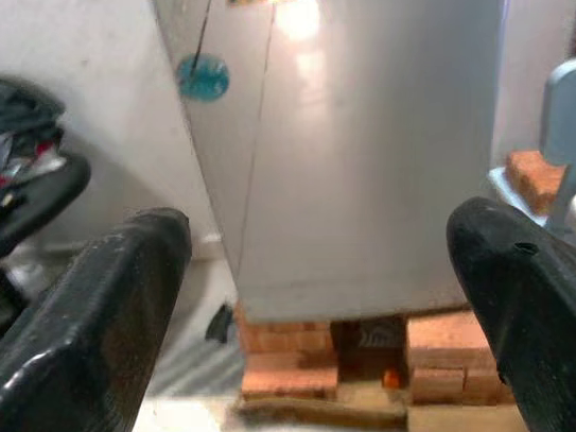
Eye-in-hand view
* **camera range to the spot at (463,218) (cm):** 9.5
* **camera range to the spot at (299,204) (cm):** 69.2
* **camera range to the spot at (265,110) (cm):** 60.5
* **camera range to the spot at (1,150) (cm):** 100.6
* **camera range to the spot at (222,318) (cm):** 118.3
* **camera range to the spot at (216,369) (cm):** 104.6
